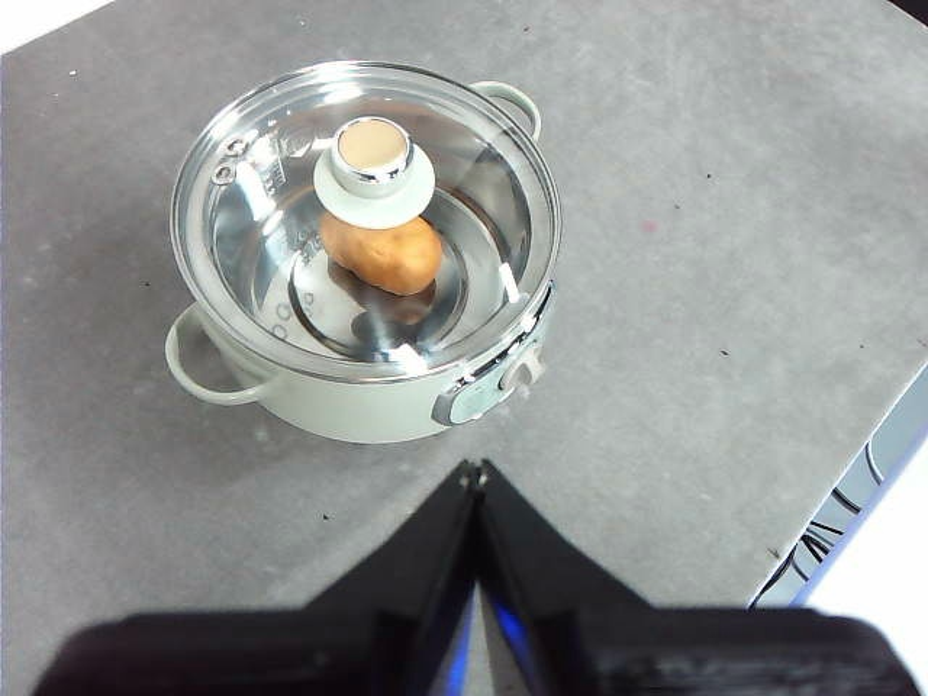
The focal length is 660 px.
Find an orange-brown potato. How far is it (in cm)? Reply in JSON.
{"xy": [382, 248], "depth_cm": 45.1}
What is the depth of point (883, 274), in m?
0.601
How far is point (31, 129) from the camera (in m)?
0.580
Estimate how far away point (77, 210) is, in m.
0.552
